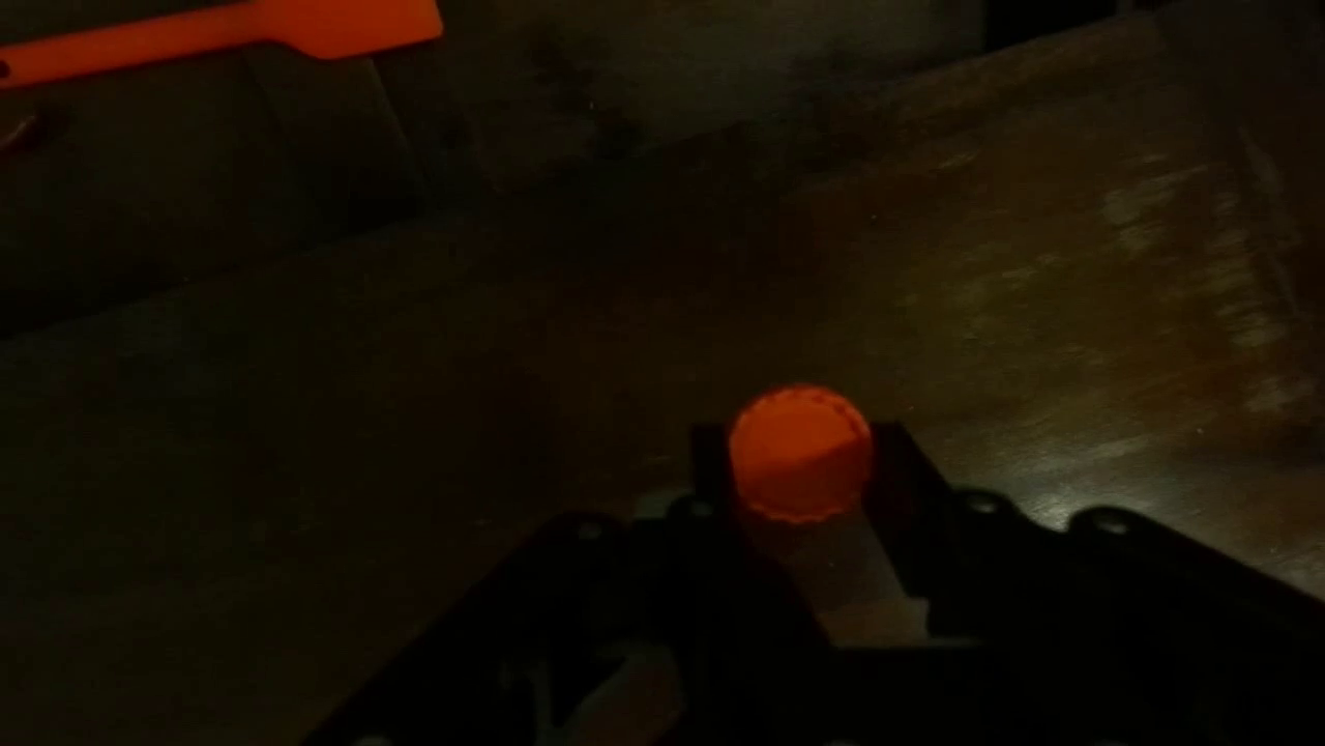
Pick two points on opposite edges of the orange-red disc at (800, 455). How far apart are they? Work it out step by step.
Physical span: about 3.0 cm
Opposite edges: (800, 385), (800, 522)
Span in pixels = 522 - 385 = 137 px
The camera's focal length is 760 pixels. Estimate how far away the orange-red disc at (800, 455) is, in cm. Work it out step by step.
Depth = focal length * physical span / span in pixels = 760 * 3.0 / 137 = 16.6 cm
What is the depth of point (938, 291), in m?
0.344
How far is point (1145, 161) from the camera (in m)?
0.349
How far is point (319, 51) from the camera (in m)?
0.427
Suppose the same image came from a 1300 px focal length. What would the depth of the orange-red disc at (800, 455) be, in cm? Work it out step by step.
Depth = focal length * physical span / span in pixels = 1300 * 3.0 / 137 = 28.5 cm
